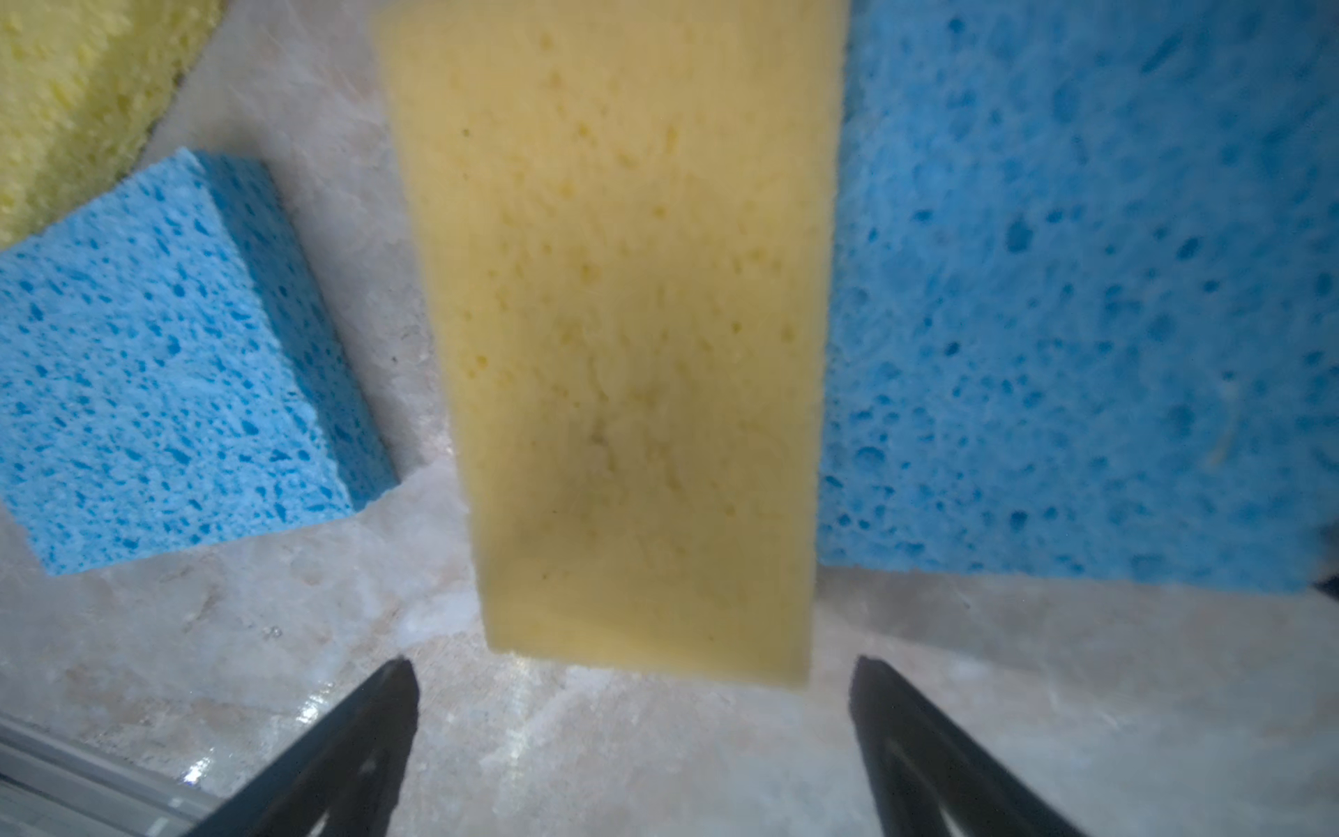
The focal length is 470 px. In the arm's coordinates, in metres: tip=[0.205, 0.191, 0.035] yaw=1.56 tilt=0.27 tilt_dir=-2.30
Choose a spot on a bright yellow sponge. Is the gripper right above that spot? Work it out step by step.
Bright yellow sponge: pixel (95, 59)
Going straight down, the gripper lands at: (651, 656)
Offset right in the picture ≈ -0.110 m
Offset up in the picture ≈ 0.112 m
Picture right, in the arm's axes = (cos(yaw), sin(yaw)) = (cos(1.56), sin(1.56)) = (0.011, 1.000)
Picture up, in the arm's axes = (-sin(yaw), cos(yaw)) = (-1.000, 0.011)
Move = offset right * picture right + offset up * picture up = -0.110 * (0.011, 1.000) + 0.112 * (-1.000, 0.011) = (-0.113, -0.109) m
New position = tip + move = (0.205, 0.191) + (-0.113, -0.109) = (0.092, 0.082) m
Length of the move = sqrt((-0.113)^2 + (-0.109)^2) = 0.157 m
Lined up (within 0.02 m)? 0.157 >= 0.02, so no
